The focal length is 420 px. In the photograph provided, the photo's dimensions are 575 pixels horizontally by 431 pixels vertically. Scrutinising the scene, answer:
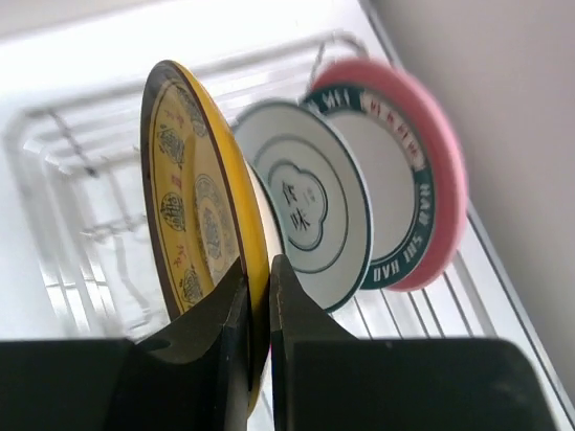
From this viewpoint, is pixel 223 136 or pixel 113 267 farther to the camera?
pixel 113 267

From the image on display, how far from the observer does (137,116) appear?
16.82 inches

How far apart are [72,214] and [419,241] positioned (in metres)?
0.32

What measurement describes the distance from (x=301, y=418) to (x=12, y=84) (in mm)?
489

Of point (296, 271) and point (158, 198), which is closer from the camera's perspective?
point (158, 198)

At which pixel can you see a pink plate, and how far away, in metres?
(413, 165), 0.304 metres

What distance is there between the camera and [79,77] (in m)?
0.42

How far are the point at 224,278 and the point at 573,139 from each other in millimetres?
415

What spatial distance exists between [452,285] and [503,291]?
0.223ft

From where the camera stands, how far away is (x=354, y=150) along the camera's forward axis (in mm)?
350

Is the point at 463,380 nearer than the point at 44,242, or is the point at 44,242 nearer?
the point at 463,380

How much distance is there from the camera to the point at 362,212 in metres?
0.28

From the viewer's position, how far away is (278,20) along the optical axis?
0.49 metres

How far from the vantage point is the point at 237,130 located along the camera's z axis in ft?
1.17

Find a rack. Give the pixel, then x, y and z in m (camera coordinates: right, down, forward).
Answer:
[57,165], at (-0.226, -0.049, 0.399)

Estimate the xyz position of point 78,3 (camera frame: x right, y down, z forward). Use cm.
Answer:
(-21.3, -21.6, 41.0)

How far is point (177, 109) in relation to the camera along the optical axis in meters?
0.18

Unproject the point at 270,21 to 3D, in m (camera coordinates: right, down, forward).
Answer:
(-0.020, -0.231, 0.488)

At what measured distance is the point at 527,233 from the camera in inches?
19.17
